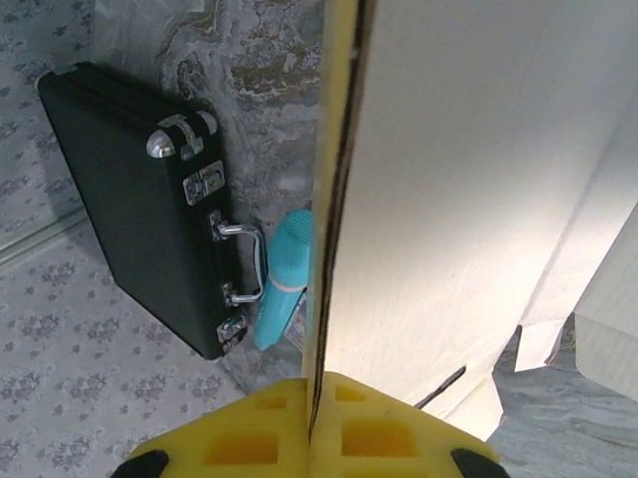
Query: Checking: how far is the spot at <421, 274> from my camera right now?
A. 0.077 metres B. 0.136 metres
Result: B.
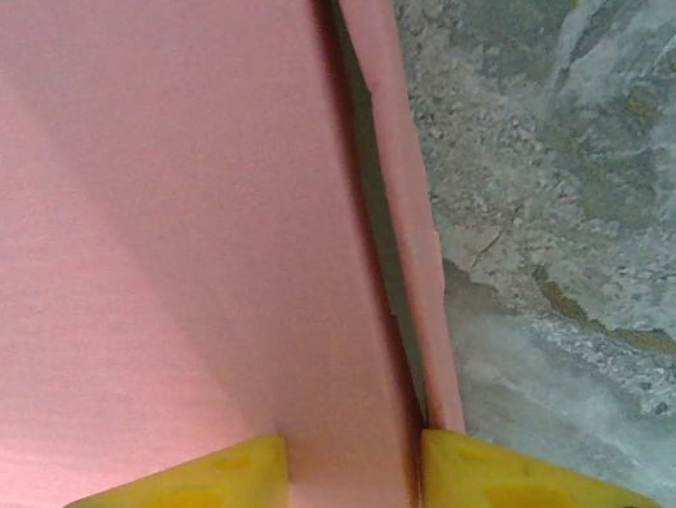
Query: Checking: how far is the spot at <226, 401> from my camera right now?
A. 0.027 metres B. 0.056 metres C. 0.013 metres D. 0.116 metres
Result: D.
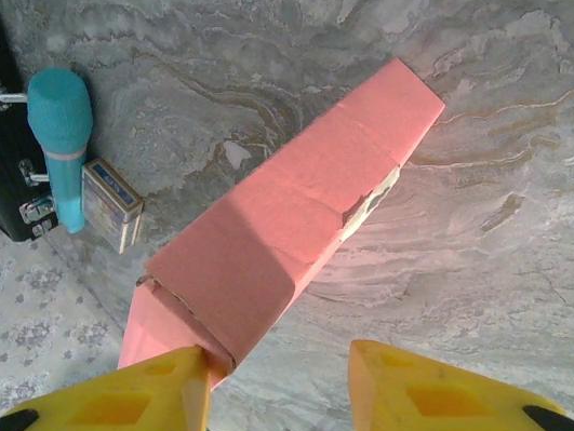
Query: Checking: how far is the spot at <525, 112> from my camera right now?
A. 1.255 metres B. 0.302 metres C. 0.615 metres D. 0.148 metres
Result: D.
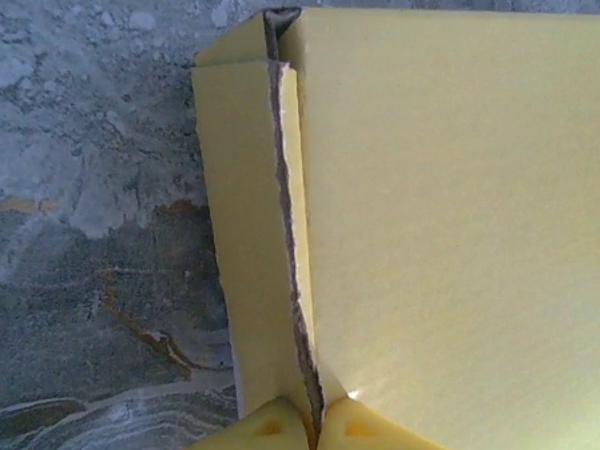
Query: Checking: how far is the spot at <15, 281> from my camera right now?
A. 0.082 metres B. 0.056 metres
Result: A.
